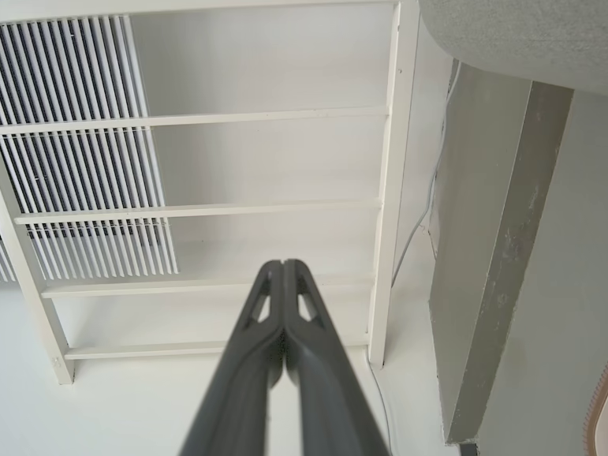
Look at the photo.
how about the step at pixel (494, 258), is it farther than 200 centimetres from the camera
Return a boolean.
false

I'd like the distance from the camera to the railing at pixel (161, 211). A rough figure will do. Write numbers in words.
eighty-two centimetres

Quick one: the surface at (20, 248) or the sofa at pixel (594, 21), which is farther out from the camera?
the surface at (20, 248)

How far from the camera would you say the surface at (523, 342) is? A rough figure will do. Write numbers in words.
eighty-one centimetres

